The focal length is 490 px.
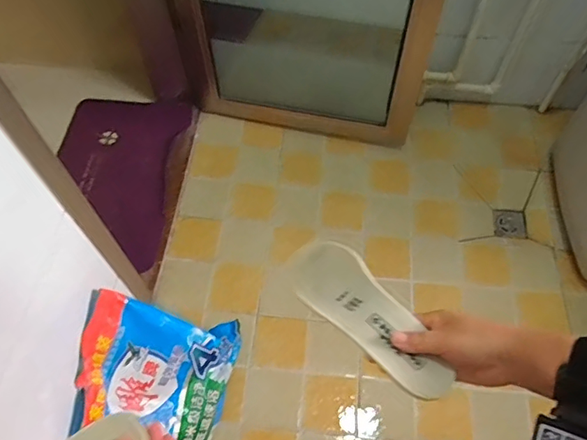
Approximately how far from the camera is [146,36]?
5.477 feet

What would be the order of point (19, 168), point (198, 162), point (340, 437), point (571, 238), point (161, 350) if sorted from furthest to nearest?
point (198, 162) → point (571, 238) → point (340, 437) → point (161, 350) → point (19, 168)

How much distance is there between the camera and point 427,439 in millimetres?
1333

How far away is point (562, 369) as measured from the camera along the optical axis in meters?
0.439

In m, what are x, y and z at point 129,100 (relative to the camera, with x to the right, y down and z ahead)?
(-0.622, -0.453, 1.902)

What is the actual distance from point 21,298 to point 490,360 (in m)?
0.779

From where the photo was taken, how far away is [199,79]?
177.0 centimetres

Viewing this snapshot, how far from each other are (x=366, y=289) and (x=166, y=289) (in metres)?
1.120

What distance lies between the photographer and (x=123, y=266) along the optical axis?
1.291 m

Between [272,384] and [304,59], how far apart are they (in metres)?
1.046

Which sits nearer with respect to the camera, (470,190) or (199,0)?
(199,0)

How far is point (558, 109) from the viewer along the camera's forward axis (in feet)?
6.280

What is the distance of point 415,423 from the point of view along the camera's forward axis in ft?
4.376

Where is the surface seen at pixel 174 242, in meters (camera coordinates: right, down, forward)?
(-0.395, 0.074, 1.656)

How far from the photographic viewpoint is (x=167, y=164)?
71.14 inches

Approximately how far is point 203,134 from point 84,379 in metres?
1.053

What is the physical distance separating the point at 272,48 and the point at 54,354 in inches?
45.15

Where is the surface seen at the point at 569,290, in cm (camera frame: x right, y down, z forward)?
(89.3, 22.8, 156.6)

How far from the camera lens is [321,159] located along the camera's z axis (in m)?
2.008

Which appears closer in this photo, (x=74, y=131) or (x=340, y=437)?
(x=340, y=437)

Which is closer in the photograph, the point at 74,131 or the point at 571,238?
the point at 571,238

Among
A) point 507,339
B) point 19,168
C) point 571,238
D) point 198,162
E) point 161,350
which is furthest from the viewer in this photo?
point 198,162

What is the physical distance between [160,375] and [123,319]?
0.189 m
